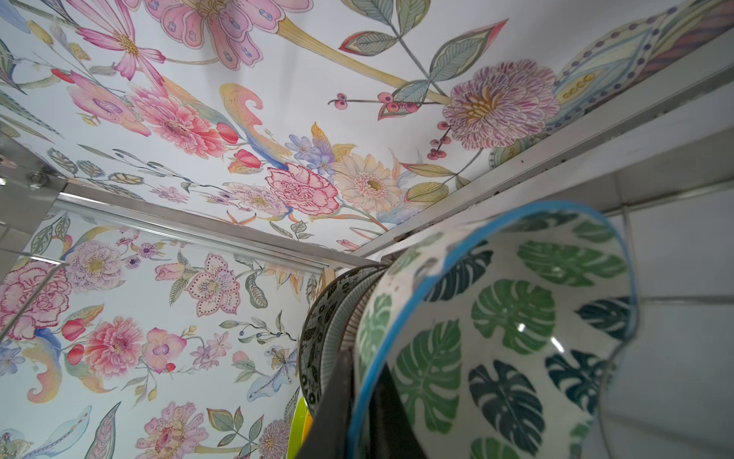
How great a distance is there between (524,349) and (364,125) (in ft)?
0.755

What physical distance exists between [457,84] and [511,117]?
5.8cm

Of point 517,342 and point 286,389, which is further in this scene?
point 286,389

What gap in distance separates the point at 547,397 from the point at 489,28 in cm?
20.9

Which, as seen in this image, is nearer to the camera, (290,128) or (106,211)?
(290,128)

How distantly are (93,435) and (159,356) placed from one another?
18.0cm

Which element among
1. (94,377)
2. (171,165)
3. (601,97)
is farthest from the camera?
(94,377)

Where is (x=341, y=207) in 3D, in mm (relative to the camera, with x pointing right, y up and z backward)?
(-46, 38, -458)

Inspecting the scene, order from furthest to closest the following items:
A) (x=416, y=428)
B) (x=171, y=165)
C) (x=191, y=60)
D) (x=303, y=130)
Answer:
(x=171, y=165) → (x=303, y=130) → (x=191, y=60) → (x=416, y=428)

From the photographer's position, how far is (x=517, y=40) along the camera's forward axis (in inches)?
7.09

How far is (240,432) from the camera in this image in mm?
709

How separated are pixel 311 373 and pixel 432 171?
243 millimetres

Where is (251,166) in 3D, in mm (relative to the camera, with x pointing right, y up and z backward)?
(-181, 93, -394)

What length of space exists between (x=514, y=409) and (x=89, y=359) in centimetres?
91.6

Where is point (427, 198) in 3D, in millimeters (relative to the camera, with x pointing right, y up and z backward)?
(84, 42, -371)

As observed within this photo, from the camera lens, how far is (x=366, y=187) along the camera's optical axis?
1.257 feet

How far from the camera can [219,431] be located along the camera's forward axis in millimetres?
691

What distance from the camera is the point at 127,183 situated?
0.531m

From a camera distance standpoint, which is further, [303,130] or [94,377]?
[94,377]

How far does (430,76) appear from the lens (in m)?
0.215

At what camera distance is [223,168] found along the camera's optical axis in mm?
414

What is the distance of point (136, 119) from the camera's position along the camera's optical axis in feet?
1.083

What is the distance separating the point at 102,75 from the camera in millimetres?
269
